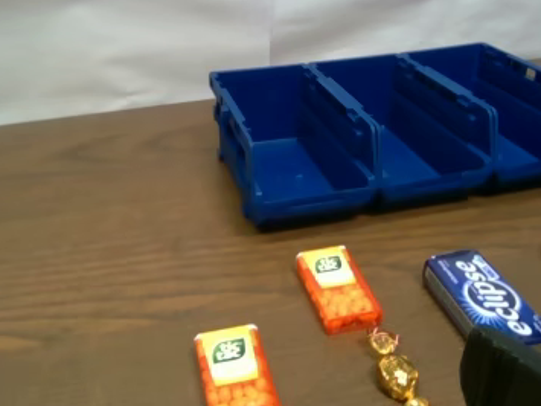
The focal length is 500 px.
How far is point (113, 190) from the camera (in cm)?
46.3
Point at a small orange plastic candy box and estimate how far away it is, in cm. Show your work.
Position in the image: (235, 374)
Edges: (204, 391), (269, 378)
Span in the image = √((269 - 204)² + (391 - 378)²) = 66 px
Physical span ≈ 3.6 cm
Depth = focal length · physical span / span in the image = 500 · 3.6 / 66 = 27.3 cm
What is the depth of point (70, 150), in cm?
53.4
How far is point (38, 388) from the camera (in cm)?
28.6
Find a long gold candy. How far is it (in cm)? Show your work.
Position in the image: (395, 367)
Edges: (380, 385), (415, 368)
Span in the image = √((415 - 380)² + (385 - 368)²) = 39 px
Physical span ≈ 2.1 cm
Depth = focal length · physical span / span in the image = 500 · 2.1 / 39 = 26.9 cm
